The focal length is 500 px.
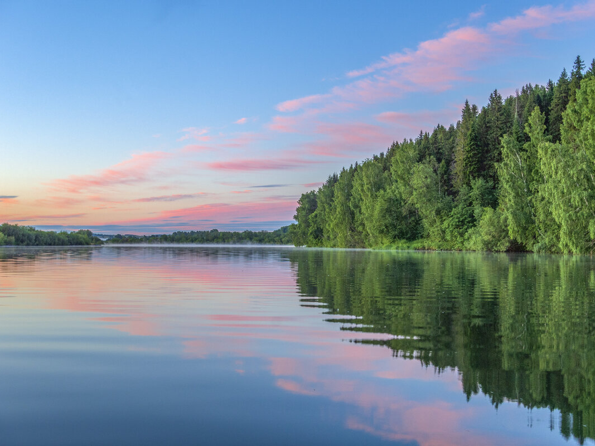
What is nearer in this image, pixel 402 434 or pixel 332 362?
pixel 402 434

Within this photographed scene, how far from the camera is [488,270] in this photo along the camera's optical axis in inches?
1198

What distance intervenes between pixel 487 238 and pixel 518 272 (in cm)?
4885

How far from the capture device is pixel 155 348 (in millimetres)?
8238

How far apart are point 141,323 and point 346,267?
2334 centimetres

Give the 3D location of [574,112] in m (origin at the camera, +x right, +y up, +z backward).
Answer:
(30.27, 12.05, -55.99)

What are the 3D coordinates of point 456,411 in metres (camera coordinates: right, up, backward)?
(1.72, -2.03, -5.49)

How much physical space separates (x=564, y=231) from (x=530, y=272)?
23308 mm

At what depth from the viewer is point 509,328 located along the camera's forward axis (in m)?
10.2

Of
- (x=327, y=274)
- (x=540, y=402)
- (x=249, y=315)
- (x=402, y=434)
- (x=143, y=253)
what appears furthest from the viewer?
(x=143, y=253)

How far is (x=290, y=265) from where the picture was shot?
35.9 meters

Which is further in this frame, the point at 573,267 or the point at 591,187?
the point at 591,187

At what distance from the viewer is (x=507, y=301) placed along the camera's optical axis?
48.2 feet

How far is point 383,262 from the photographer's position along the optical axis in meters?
40.0

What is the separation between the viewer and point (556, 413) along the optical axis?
5.45 meters

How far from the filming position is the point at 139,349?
26.6 feet

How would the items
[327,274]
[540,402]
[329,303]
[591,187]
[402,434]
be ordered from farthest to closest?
[591,187]
[327,274]
[329,303]
[540,402]
[402,434]

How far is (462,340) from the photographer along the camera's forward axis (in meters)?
8.88

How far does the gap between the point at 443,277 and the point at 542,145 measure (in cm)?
4010

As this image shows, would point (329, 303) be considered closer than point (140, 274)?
Yes

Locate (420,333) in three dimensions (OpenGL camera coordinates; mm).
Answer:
(2304, -2072, -9547)

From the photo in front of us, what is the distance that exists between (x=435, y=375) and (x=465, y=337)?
2.71 metres

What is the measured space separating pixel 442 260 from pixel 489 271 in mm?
17837
